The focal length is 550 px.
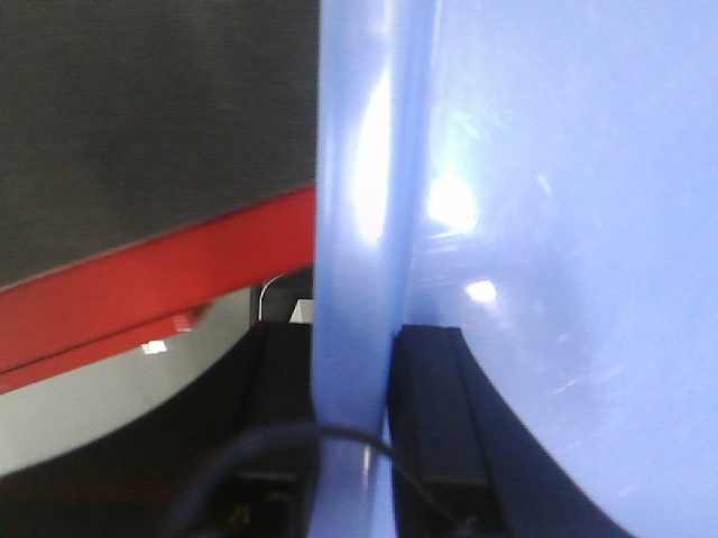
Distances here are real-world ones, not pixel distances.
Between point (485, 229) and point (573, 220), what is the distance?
0.072ft

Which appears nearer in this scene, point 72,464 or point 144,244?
point 72,464

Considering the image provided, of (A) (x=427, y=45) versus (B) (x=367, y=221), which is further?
(A) (x=427, y=45)

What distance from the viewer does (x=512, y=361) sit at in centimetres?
14.7

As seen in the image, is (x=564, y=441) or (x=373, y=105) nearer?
(x=373, y=105)

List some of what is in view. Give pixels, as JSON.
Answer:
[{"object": "red band", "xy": [123, 308]}]

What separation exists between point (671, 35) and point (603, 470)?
0.115 meters

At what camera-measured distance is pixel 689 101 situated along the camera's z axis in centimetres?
12.9

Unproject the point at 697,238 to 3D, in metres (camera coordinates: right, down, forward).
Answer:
(0.088, -0.002, 0.139)

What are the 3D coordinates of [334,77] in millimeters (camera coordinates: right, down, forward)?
(-2, -28, 92)

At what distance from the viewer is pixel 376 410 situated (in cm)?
10.2

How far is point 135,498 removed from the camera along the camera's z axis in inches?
2.31

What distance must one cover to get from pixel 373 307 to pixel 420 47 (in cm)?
5.7

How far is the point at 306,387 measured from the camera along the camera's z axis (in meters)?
0.092

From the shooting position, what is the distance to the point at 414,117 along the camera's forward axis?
0.398 ft

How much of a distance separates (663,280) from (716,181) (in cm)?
2.7

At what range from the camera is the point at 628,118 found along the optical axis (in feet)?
0.427

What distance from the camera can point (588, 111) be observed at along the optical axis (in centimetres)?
12.9
